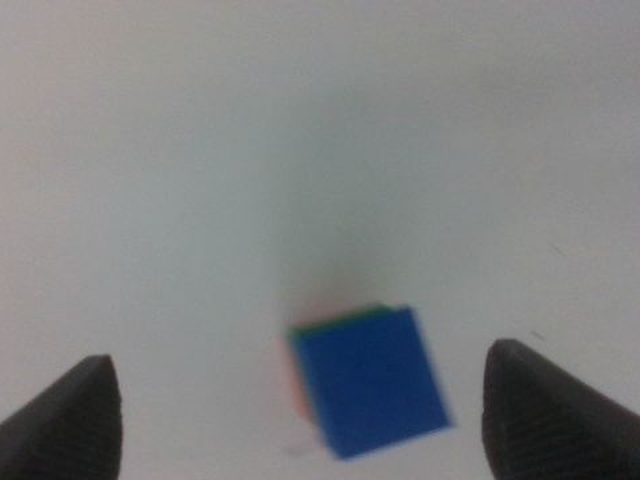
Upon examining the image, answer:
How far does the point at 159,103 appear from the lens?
40.7 cm

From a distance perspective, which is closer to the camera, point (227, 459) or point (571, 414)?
point (571, 414)

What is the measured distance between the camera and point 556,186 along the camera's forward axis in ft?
1.402

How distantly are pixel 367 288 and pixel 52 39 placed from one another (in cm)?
27.2

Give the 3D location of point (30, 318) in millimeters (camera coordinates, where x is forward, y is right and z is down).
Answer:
(371, -181, 49)

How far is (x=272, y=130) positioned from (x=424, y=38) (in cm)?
13.0

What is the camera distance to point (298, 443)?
1.229ft

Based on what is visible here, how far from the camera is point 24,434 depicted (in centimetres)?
8.5

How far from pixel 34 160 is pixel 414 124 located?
25.7 cm

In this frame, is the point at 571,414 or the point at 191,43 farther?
the point at 191,43

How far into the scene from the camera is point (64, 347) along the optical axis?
1.215ft

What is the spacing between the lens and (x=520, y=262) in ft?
1.359

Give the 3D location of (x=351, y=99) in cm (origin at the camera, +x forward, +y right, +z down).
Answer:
(42.3, 2.2, -9.8)

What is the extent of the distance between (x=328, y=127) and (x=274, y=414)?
0.638ft

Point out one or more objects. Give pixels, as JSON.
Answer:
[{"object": "blue cube", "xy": [370, 380]}]

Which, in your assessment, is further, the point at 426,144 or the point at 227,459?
the point at 426,144

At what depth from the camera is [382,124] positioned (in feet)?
1.384

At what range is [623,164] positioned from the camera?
436 millimetres
